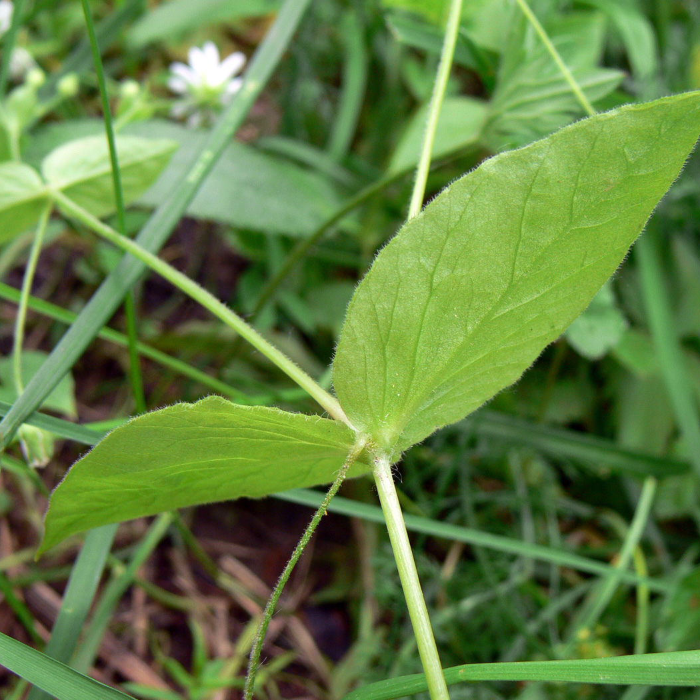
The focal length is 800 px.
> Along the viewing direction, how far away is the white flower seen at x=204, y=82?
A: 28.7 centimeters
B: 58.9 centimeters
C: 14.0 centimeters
C
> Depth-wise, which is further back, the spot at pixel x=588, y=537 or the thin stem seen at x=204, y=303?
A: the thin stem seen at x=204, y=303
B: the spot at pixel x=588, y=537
B
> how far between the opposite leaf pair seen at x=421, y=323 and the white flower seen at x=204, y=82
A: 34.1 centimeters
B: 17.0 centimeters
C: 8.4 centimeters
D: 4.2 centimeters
C
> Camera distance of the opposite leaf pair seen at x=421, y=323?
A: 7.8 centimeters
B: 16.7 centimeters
A
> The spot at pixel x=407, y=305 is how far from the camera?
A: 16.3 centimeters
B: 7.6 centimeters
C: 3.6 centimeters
B
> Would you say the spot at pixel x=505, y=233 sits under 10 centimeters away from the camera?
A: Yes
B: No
A
